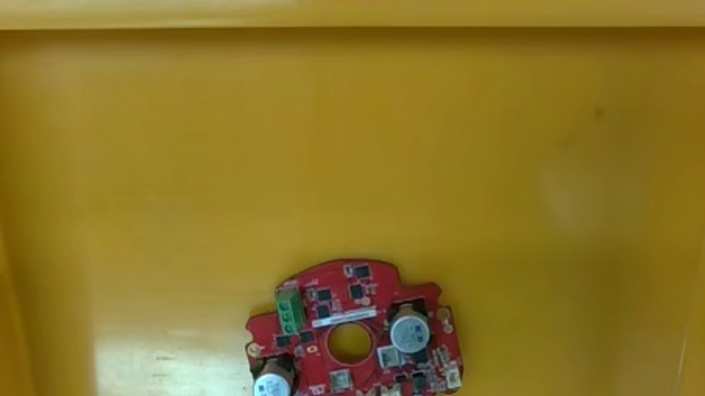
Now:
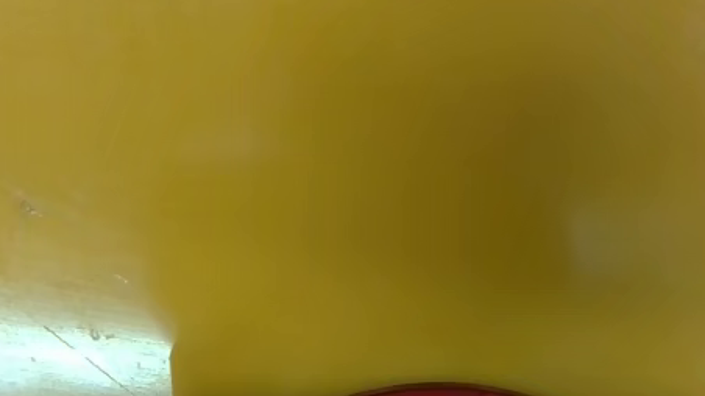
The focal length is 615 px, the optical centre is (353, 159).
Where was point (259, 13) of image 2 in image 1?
[231, 131]
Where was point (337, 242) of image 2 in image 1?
[279, 208]
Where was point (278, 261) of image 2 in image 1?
[259, 220]
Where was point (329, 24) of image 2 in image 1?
[256, 130]
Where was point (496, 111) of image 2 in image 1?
[324, 148]
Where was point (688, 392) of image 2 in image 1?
[444, 247]
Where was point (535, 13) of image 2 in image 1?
[327, 112]
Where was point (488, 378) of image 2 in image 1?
[355, 254]
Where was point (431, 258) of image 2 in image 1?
[316, 208]
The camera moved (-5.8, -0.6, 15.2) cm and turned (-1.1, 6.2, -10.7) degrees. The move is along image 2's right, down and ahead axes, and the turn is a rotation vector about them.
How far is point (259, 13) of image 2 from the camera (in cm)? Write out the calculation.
Same point in image 1: (231, 131)
Lens distortion: small
With the camera's turn undone = (231, 131) rotated by (1.1, -6.2, 10.7) degrees = (169, 89)
Parallax in x = 169 − 259 = -90 px
Pixels from centre = 169 − 353 = -184 px
Depth = (focal length × move right − pixels from centre × move ahead) ÷ parallax = (615 × (-5.8) − (-184) × 15.2) ÷ (-90) = (-3567 − (-2796.8)) ÷ (-90) = -770.2 ÷ (-90) = 8.6 cm
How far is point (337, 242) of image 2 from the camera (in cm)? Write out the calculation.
Same point in image 1: (279, 208)
Lens distortion: small
With the camera's turn undone = (279, 208) rotated by (1.1, -6.2, 10.7) degrees = (204, 176)
Parallax in x = 204 − 337 = -133 px
Pixels from centre = 204 − 353 = -149 px
Depth = (focal length × move right − pixels from centre × move ahead) ÷ parallax = (615 × (-5.8) − (-149) × 15.2) ÷ (-133) = (-3567 − (-2264.8)) ÷ (-133) = -1302.2 ÷ (-133) = 9.8 cm
